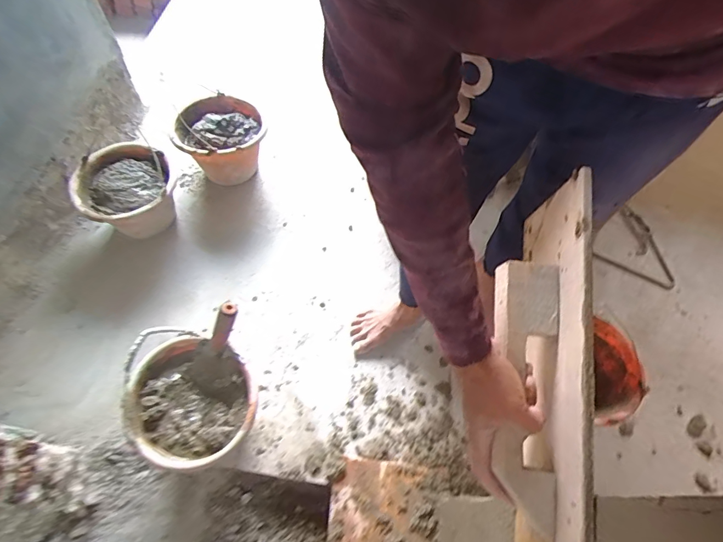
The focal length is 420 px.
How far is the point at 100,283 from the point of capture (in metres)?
1.020

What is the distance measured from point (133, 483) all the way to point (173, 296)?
1.339ft

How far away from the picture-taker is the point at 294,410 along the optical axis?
95.3 centimetres

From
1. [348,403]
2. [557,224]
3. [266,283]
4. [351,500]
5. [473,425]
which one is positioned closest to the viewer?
[473,425]

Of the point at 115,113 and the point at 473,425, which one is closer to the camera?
the point at 473,425

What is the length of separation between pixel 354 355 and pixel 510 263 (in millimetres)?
641

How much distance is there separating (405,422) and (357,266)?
417 mm

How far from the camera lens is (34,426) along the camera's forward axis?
0.832 meters

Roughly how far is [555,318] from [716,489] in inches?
34.38

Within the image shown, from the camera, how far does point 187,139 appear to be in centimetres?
115.2

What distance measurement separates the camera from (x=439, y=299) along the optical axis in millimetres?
394

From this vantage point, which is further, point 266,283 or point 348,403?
point 266,283

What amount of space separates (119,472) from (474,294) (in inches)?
33.79

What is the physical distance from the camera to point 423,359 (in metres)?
1.036

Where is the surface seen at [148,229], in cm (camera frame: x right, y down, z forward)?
(-53.5, -10.4, 105.3)

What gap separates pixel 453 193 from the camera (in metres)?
0.385

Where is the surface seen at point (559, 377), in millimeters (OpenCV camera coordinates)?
(195, 105, 413)

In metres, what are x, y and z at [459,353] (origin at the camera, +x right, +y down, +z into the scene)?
(0.093, 0.078, 0.398)

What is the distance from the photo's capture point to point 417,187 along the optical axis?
0.360m

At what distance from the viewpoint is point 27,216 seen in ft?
3.003

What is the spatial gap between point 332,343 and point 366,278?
0.200 meters

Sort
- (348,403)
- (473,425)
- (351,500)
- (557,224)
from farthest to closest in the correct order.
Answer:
(348,403), (351,500), (557,224), (473,425)

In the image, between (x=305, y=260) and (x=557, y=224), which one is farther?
(x=305, y=260)
